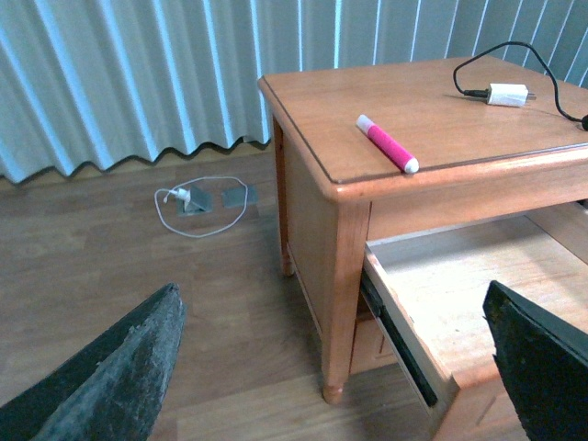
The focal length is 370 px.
distance from camera to the spot at pixel (408, 130):
0.46 m
distance from camera to the spot at pixel (119, 60):
1.23 m
distance from camera to the spot at pixel (195, 28):
1.26 m
distance from camera to the spot at pixel (281, 147):
0.72 m
distance from camera to the spot at pixel (401, 20):
1.38 m
distance from camera to the spot at pixel (369, 13):
1.35 m
